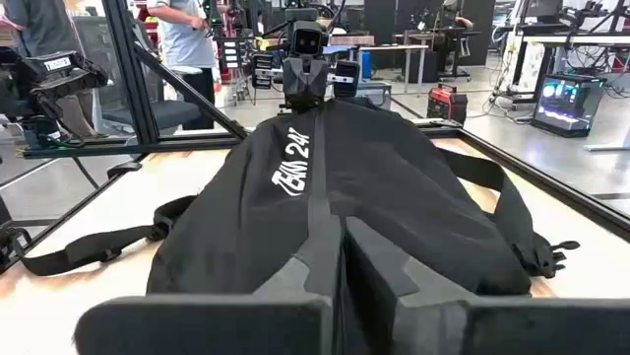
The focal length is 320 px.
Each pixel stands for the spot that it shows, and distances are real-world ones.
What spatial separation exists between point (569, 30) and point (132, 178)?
169.35 inches

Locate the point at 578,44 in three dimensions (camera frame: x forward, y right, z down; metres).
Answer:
(2.827, 2.389, -1.202)

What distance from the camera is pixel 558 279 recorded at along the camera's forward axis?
1.062 ft

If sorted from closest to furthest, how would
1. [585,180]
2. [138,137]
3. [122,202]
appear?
[122,202] < [138,137] < [585,180]

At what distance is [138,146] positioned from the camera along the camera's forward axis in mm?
731

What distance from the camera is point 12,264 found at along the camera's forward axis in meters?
0.37

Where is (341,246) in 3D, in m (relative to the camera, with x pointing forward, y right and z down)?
(0.083, 0.007, 0.018)

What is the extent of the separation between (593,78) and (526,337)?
13.219 feet

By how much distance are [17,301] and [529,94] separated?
4881 millimetres

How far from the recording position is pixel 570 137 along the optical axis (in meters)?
3.11

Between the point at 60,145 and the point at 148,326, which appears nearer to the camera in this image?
the point at 148,326

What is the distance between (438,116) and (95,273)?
342.4 centimetres

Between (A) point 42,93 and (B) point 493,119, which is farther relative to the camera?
(B) point 493,119

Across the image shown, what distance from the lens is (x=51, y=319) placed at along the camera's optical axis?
0.977ft

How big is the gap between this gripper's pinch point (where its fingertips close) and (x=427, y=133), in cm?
73.0

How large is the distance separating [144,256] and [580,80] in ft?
12.75

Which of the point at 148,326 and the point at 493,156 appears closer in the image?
the point at 148,326

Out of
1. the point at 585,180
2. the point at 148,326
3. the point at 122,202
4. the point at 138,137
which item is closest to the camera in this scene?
the point at 148,326

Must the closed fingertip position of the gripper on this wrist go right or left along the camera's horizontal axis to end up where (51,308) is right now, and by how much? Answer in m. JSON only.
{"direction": "left", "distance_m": 0.268}

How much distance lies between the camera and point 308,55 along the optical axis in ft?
1.74

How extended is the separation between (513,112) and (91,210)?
14.708 feet

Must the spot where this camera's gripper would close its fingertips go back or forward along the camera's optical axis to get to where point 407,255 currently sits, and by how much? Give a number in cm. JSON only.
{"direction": "back", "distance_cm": 3.4}

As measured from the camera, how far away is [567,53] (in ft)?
10.28

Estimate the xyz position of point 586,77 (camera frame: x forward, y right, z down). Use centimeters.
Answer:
(298.3, 259.7, -96.0)

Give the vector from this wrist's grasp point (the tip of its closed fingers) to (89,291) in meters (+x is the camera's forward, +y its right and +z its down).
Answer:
(0.218, -0.245, 0.099)

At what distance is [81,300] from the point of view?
1.039 ft

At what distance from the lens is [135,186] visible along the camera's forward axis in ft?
1.85
